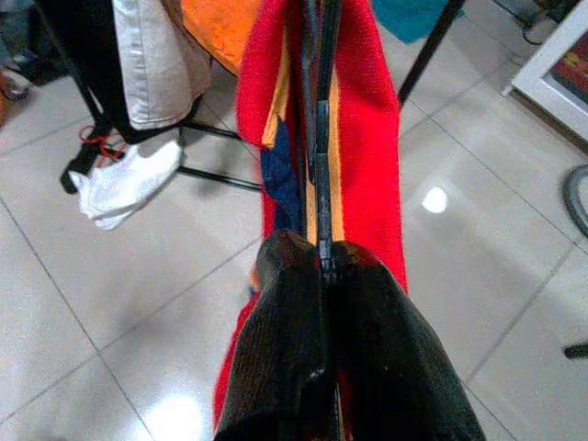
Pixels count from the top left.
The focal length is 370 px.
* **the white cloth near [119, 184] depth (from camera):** 81.5cm.
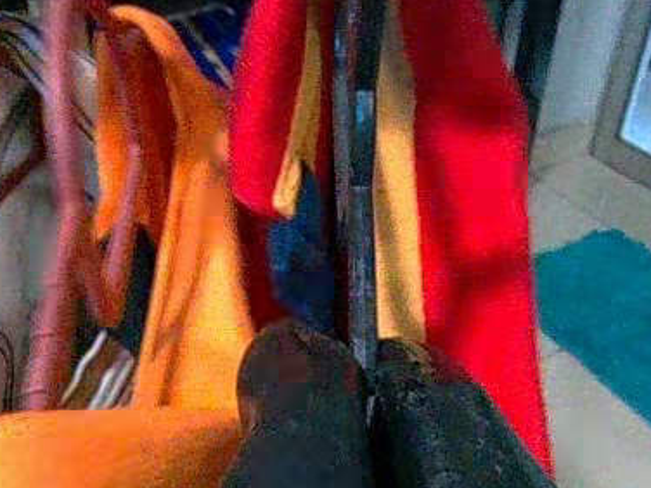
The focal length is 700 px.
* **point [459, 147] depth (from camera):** 14.2cm.
